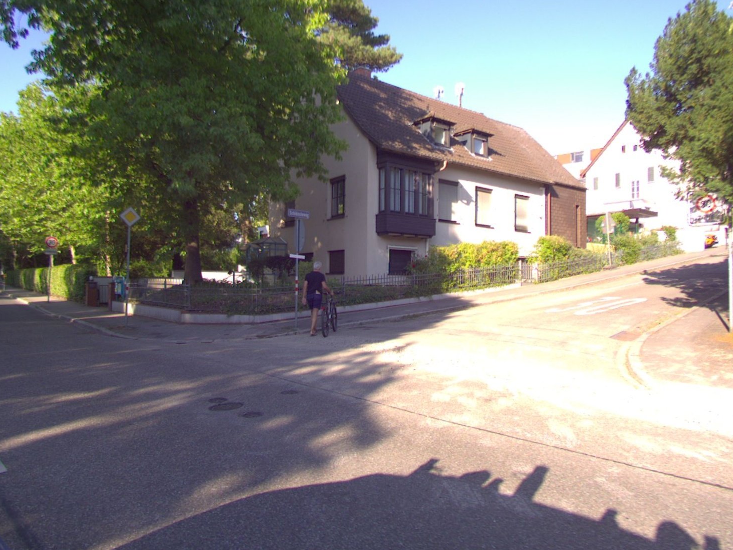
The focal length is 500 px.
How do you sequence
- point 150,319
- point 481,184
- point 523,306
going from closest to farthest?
point 523,306
point 150,319
point 481,184

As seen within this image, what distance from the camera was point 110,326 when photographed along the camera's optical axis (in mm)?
14551

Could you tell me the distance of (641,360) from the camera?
316 inches

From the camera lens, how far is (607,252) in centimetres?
2677

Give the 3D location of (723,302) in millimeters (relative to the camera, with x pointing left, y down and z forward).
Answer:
(-9318, 693, 13179)

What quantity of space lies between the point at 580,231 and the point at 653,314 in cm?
1890

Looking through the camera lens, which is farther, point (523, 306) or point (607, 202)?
point (607, 202)

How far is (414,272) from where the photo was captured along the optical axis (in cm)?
2118

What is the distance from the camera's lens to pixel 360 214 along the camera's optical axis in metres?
20.6

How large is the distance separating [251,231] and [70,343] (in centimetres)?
3585

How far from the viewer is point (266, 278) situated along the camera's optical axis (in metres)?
21.5

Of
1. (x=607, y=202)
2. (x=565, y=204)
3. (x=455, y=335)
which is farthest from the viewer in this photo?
(x=607, y=202)

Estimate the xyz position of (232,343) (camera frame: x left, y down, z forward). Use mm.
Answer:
(3025, 1489, 11234)

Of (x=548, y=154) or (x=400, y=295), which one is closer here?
(x=400, y=295)

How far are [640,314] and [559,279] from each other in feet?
37.9

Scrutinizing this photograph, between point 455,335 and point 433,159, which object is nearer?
point 455,335

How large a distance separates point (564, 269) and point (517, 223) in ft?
12.0

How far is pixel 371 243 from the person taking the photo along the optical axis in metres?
20.5

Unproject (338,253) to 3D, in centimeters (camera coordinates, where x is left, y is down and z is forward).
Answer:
(127, -96, 2220)

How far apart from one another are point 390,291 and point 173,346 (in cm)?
955

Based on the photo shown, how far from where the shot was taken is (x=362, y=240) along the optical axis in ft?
67.3

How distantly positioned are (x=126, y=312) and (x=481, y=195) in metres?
16.9

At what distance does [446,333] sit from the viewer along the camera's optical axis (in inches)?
437
